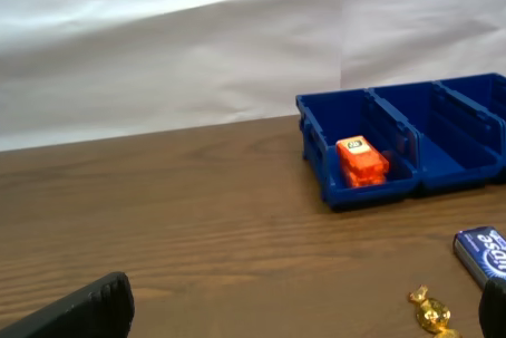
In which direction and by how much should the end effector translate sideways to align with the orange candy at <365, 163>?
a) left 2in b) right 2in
b

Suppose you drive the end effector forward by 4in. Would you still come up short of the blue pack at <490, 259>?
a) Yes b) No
a

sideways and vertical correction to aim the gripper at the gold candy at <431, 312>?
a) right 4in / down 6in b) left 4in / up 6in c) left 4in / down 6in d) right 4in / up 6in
a

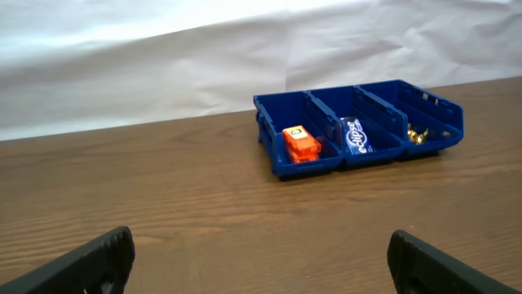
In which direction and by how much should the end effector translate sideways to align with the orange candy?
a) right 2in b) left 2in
a

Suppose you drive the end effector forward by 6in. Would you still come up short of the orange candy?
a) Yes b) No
a

